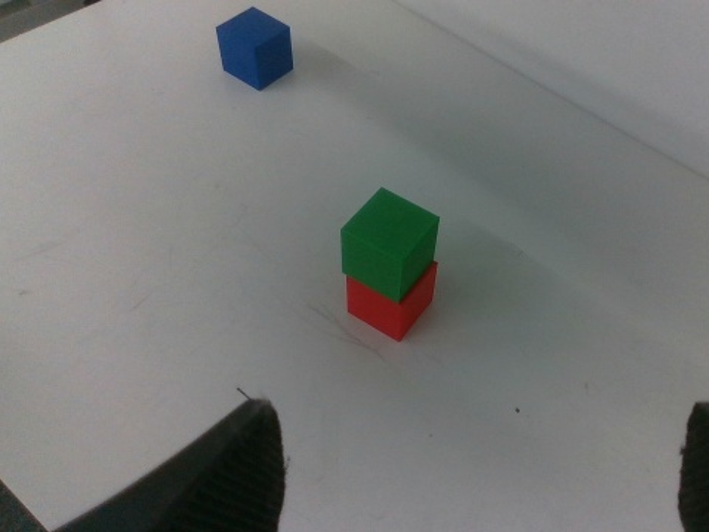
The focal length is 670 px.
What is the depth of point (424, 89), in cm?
71.5
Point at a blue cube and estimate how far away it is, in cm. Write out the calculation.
Pixel: (252, 34)
Edges: (224, 66), (289, 30)
Apparent size = √((289 - 224)² + (66 - 30)²) = 74 px
Real size ≈ 7.6 cm
Depth = focal length · real size / apparent size = 670 · 7.6 / 74 = 68.8 cm
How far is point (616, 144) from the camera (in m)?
0.701
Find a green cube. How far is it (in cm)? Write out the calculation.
Pixel: (391, 231)
Edges: (365, 283), (411, 202)
Apparent size = √((411 - 365)² + (283 - 202)²) = 93 px
Real size ≈ 6.6 cm
Depth = focal length · real size / apparent size = 670 · 6.6 / 93 = 47.5 cm
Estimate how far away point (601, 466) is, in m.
0.476
